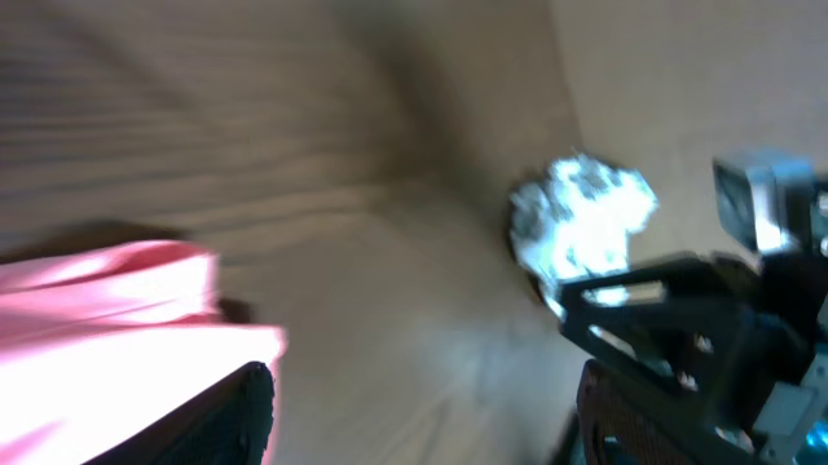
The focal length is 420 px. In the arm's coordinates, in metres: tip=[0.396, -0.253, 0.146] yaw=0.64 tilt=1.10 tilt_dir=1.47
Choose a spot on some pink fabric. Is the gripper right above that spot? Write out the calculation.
Pink fabric: pixel (117, 336)
Where the gripper would land: (148, 360)
Error right in the picture ≈ -0.013 m
Error up in the picture ≈ 0.009 m
Picture right, in the arm's axes = (cos(yaw), sin(yaw)) = (cos(0.64), sin(0.64)) = (0.802, 0.597)
Picture up, in the arm's axes = (-sin(yaw), cos(yaw)) = (-0.597, 0.802)
Move = error right · picture right + error up · picture up = -0.013 · (0.802, 0.597) + 0.009 · (-0.597, 0.802) = (-0.016, -0.001) m
Target = tip + move = (0.396, -0.253) + (-0.016, -0.001) = (0.380, -0.254) m
Length of the move = √((-0.016)² + (-0.001)²) = 0.016 m
Lined up (within 0.02 m)? 0.016 < 0.02, so yes
